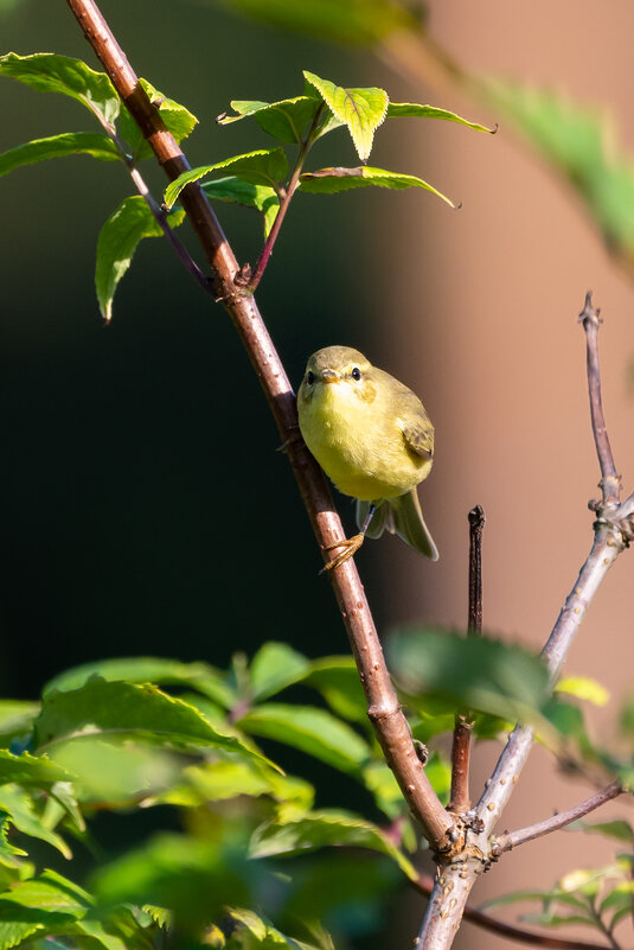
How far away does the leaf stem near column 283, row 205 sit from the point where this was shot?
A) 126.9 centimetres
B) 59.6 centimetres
B
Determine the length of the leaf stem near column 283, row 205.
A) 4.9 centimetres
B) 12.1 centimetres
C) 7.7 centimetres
C
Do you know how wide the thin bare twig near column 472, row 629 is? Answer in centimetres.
0.4 centimetres
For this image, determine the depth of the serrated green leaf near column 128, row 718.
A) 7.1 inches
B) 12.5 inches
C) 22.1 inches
C
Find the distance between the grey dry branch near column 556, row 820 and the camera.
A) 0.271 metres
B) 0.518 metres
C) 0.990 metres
B
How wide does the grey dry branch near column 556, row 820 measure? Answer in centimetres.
0.5 centimetres
